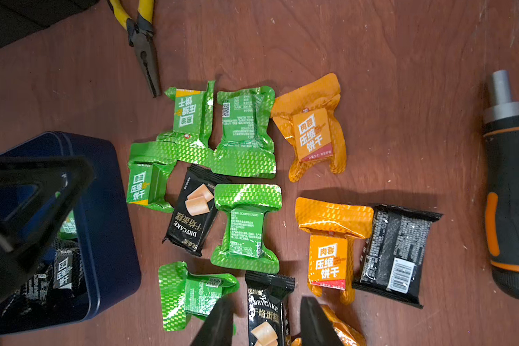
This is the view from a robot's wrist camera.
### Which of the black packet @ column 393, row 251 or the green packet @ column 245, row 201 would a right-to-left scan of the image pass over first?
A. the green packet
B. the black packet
B

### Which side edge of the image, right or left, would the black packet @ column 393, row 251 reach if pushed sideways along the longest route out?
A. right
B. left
B

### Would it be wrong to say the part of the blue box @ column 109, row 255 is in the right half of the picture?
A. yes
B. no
A

